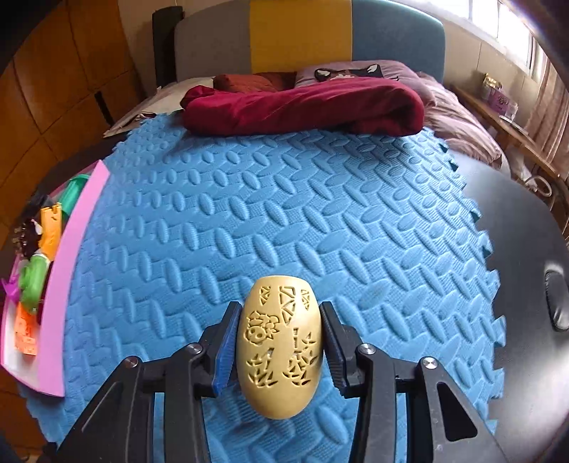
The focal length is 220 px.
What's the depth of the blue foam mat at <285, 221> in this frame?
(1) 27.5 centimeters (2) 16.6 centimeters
(2)

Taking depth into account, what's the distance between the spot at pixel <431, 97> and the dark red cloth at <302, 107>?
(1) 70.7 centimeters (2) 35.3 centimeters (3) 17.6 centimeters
(2)

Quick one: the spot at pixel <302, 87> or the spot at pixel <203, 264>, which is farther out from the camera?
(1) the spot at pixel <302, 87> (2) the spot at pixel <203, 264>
(1)

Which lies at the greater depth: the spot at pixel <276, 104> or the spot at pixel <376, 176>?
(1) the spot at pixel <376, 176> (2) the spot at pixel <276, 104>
(2)

